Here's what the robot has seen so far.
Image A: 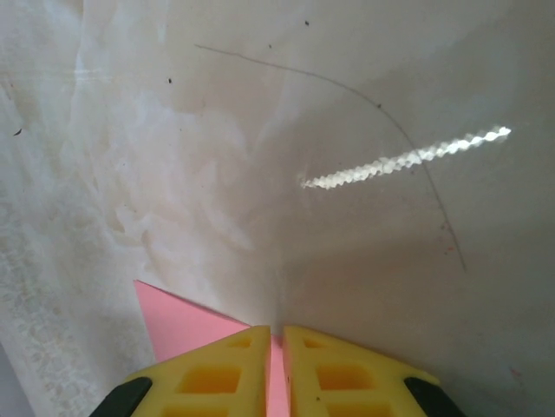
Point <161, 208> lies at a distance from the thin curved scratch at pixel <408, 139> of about 83 millimetres.
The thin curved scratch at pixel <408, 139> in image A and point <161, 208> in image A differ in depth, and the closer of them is the thin curved scratch at pixel <408, 139> in image A.
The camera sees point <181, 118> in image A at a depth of 93 millimetres.
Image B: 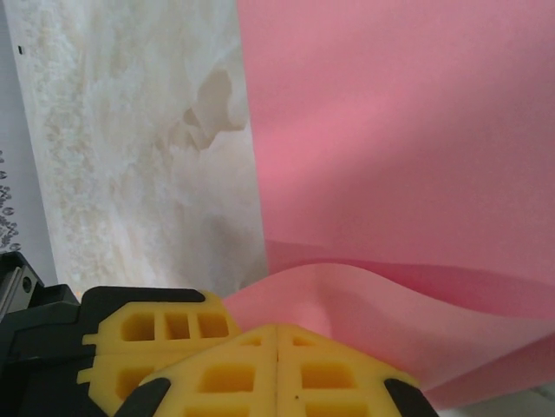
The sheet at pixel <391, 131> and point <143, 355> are 89 millimetres apart.
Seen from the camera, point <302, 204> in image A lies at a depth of 77 millimetres.
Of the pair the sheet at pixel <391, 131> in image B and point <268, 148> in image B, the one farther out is point <268, 148> in image B.
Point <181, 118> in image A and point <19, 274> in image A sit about 281 millimetres from each other.
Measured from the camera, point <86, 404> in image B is 81 millimetres away.
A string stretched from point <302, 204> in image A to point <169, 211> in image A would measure 53 millimetres.
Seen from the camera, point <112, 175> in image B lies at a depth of 247 millimetres.
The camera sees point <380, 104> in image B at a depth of 85 millimetres.
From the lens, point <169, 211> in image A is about 111 millimetres away.
